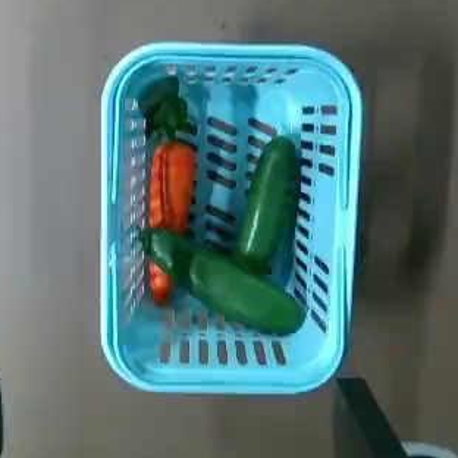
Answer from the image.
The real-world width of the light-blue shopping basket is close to 20 centimeters.
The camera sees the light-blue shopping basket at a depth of 45 centimeters.
